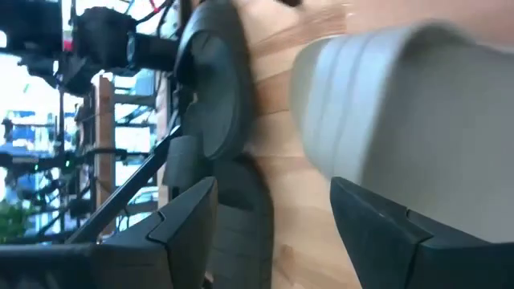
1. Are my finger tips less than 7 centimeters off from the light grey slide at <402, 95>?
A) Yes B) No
B) No
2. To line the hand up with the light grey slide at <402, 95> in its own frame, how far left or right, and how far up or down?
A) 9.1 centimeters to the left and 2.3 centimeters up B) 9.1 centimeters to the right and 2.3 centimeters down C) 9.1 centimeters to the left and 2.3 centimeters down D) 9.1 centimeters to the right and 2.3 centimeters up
D) 9.1 centimeters to the right and 2.3 centimeters up
